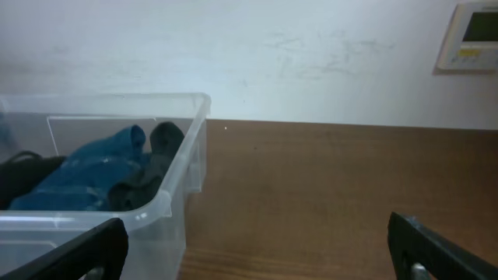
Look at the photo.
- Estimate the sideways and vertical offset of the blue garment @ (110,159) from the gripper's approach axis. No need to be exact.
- To line the gripper up with the blue garment @ (110,159) in its own frame, it should move 20 cm left and 11 cm down.
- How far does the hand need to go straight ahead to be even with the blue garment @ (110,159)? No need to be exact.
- Estimated 24 cm.
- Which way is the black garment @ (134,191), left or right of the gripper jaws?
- Left.
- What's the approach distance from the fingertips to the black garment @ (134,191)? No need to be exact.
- 14 cm more.
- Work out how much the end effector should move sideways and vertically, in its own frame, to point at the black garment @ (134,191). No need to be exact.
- The gripper should go 12 cm left and 9 cm down.
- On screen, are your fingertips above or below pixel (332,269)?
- The fingertips appear above pixel (332,269) in the frame.
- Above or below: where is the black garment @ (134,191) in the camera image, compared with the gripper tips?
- In the camera image, the black garment @ (134,191) is above the gripper tips.
